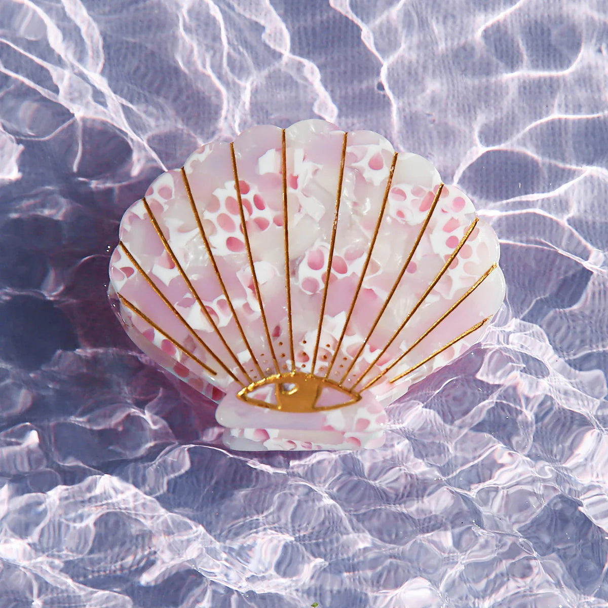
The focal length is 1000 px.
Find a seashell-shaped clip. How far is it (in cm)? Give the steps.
Position in the image: (303, 280)
Endpoints: (112, 280), (501, 280)
Apparent size = 501 - 112 = 389 px
Real size ≈ 6.9 cm
Distance = focal length × real size / apparent size = 1000 × 6.9 / 389 = 17.7 cm
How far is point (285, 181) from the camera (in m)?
0.175
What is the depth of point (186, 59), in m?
0.197
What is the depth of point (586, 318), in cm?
20.4
